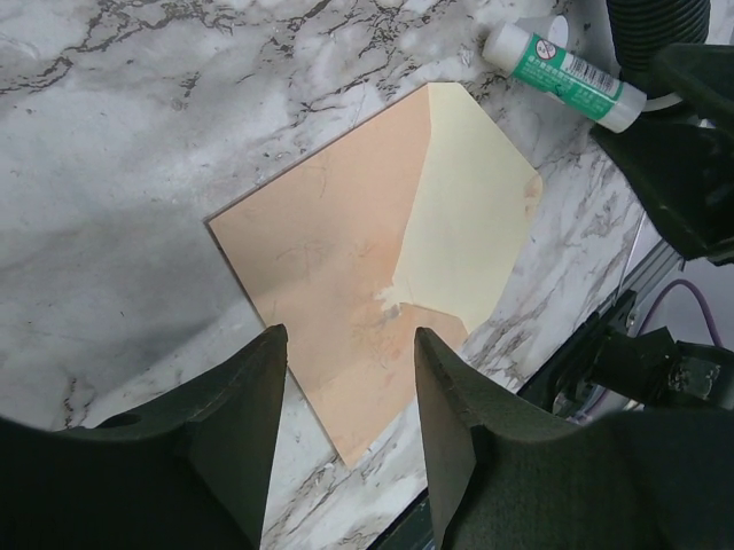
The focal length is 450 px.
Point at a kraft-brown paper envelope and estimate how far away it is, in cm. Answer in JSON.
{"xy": [393, 234], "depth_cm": 21.0}
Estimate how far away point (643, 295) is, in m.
0.59
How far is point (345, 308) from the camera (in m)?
0.20
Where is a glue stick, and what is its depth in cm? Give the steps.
Position in the image: (533, 60)
Endpoints: (490, 36), (637, 116)
Size in pixels = sqrt((637 - 490)^2 + (116 - 36)^2) = 167 px
True size ≈ 8.0 cm
Depth = focal length * true size / size in pixels = 450 * 8.0 / 167 = 21.6 cm
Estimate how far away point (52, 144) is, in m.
0.11
